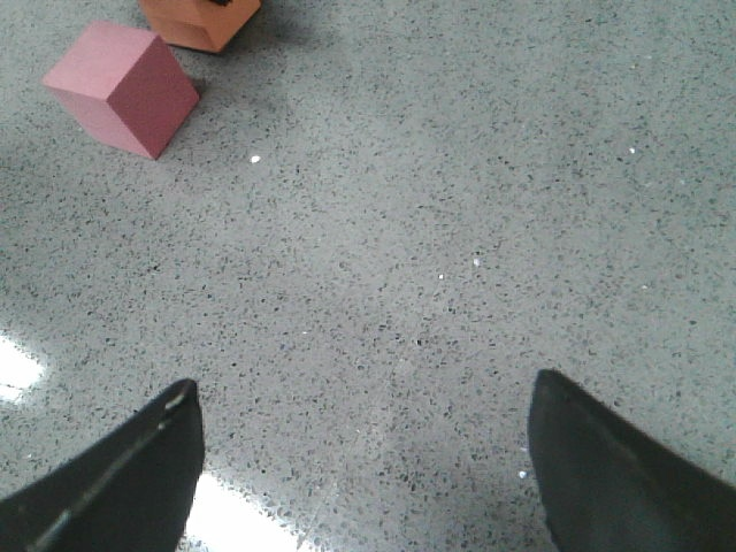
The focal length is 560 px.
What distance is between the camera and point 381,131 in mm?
370

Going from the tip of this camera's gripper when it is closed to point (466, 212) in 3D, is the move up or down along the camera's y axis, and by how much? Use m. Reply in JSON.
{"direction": "up", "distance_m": 0.061}

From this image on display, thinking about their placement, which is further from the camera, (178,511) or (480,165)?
(480,165)

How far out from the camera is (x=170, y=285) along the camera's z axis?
0.345 metres

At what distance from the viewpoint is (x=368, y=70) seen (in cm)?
39.7

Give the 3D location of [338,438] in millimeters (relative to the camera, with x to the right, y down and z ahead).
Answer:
(-13, 88, 283)

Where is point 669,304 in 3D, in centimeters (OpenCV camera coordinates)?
(15.1, 2.1, 28.3)

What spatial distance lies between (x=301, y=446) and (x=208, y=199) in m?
0.174

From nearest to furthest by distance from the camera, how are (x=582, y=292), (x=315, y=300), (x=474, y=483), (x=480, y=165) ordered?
(x=474, y=483) → (x=582, y=292) → (x=315, y=300) → (x=480, y=165)

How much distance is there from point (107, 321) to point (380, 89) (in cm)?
23.0

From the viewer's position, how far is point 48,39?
486 mm

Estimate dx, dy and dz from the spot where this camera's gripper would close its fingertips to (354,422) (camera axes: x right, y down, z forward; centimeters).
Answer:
(-0.8, 4.8, 16.9)

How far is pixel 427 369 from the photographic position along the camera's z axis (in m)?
0.291

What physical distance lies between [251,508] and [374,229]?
163mm

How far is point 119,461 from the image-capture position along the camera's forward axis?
82 mm

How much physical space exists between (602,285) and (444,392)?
99mm

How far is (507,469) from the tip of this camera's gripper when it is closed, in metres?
0.171

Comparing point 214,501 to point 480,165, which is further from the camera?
point 480,165

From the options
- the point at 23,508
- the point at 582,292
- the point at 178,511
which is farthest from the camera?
the point at 582,292

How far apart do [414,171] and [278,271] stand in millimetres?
103

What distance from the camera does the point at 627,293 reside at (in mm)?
289

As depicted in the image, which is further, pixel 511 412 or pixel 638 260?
pixel 638 260

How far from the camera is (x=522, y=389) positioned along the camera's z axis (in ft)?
0.909

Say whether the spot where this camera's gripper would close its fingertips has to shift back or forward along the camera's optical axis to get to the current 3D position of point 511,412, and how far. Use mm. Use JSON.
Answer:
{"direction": "forward", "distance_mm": 157}

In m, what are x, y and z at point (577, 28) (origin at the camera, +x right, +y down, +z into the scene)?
(0.141, -0.155, 0.378)

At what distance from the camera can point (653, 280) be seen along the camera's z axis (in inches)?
11.41

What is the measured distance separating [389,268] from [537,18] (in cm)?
21.0
